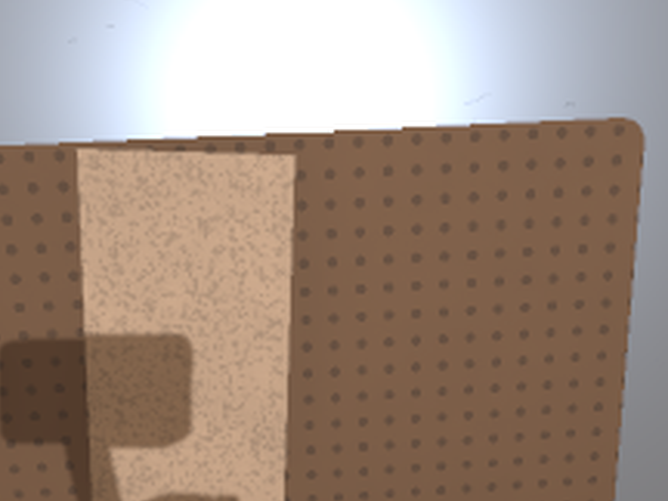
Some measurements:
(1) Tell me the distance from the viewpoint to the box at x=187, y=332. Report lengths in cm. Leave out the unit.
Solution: 30.9
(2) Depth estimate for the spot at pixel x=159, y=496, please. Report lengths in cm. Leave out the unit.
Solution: 31.2
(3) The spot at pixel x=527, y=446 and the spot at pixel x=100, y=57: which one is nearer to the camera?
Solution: spot at pixel x=100, y=57
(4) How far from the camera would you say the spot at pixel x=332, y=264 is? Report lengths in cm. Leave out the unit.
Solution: 37.8
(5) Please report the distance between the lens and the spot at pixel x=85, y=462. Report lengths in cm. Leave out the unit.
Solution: 36.4
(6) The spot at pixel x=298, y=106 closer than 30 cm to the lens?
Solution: no
